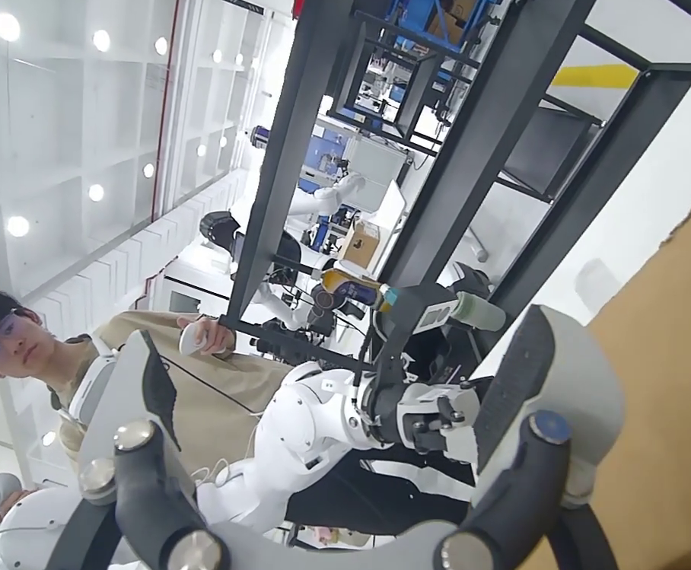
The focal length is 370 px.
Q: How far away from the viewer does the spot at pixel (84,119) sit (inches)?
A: 147.7 in.
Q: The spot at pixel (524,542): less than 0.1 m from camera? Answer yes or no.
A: Yes.
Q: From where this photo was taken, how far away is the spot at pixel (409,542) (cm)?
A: 6.2 cm.
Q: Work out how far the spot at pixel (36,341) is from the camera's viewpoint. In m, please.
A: 0.809 m.
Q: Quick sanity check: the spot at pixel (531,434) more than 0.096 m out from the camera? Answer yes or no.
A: No.
